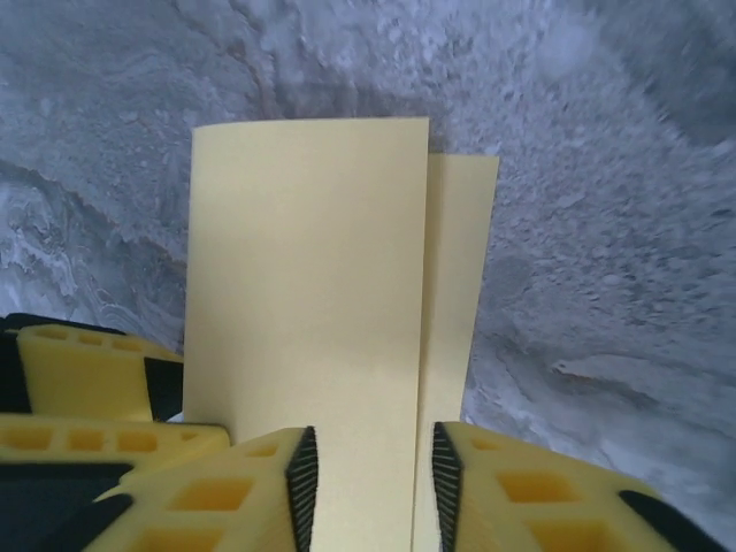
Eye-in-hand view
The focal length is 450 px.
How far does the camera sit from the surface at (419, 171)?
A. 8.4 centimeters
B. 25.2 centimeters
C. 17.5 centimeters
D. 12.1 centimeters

D. 12.1 centimeters

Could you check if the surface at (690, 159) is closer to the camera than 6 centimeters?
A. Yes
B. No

B. No

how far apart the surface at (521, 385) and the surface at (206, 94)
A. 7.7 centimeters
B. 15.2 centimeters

B. 15.2 centimeters

